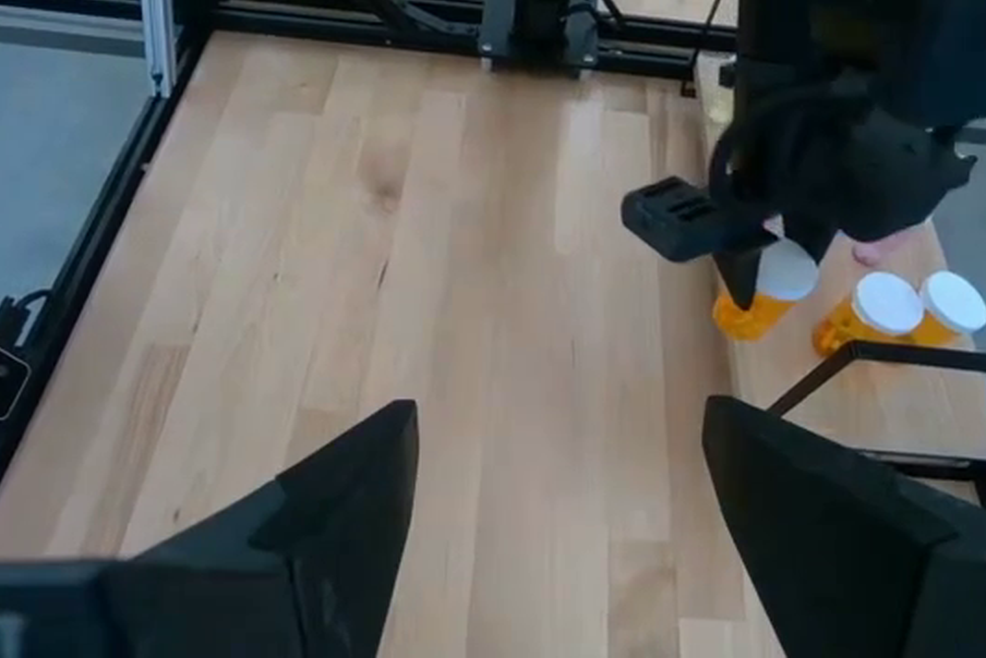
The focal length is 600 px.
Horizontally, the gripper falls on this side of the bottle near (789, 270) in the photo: left
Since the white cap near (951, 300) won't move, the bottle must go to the right in the image to meet it.
